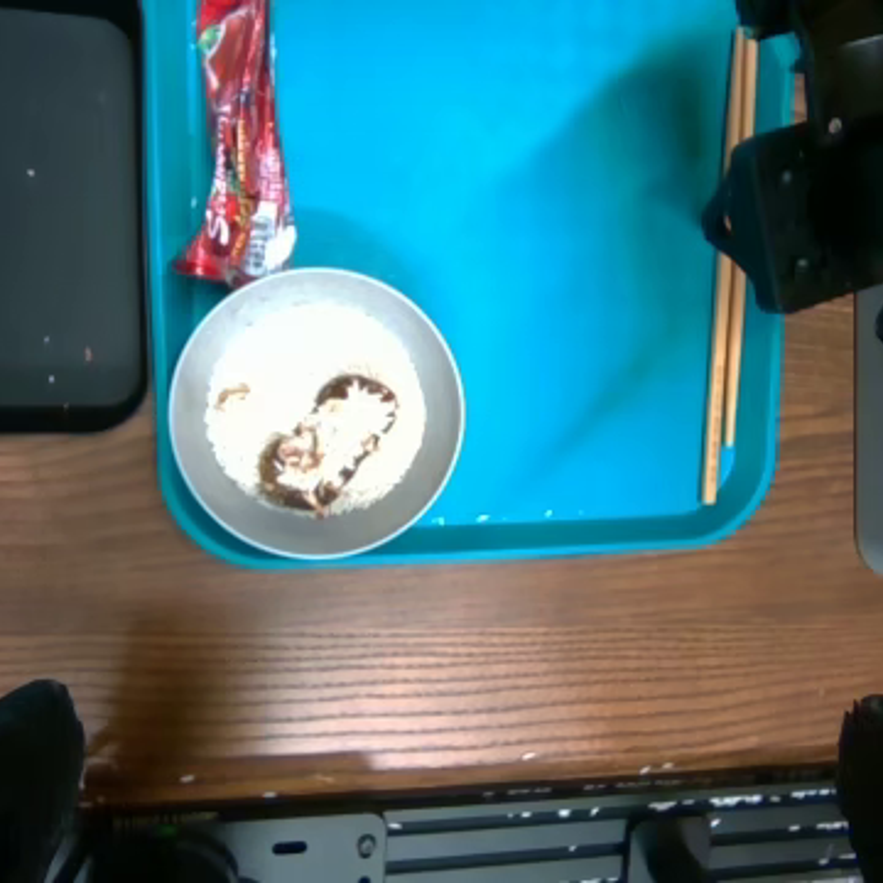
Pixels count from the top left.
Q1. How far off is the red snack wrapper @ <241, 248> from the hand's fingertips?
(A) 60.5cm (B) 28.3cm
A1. B

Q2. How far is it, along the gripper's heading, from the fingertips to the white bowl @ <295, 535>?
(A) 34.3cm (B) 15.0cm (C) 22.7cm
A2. C

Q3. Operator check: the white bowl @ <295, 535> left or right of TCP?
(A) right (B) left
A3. B

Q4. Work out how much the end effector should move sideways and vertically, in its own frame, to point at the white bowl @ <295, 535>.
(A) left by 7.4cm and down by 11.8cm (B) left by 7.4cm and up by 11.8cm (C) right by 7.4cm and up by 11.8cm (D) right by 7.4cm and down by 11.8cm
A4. A

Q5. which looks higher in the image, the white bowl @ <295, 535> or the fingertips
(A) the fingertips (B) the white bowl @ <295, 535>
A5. B

